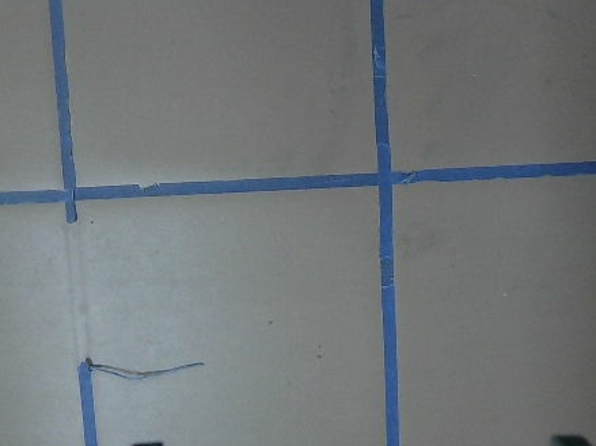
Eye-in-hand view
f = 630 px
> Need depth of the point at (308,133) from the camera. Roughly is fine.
48 centimeters
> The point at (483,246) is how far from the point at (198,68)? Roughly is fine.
26 centimeters
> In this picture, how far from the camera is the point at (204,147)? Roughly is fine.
48 centimeters
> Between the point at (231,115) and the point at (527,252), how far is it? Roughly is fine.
25 centimeters
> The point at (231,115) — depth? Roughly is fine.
48 centimeters
